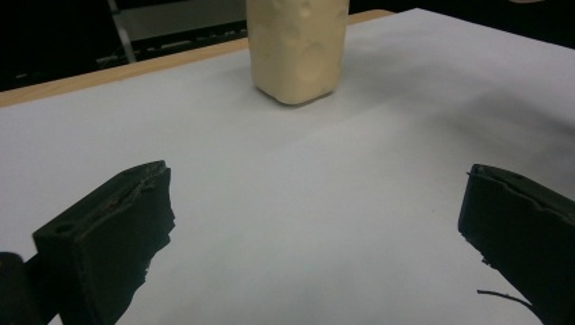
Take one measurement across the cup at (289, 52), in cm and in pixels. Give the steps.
Real span ≈ 9.8 cm
Edge pixels: (250, 52), (342, 52)
Apparent span = 342 - 250 = 92 px
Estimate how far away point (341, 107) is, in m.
0.32
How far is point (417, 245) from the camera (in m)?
0.20
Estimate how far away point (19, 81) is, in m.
1.48
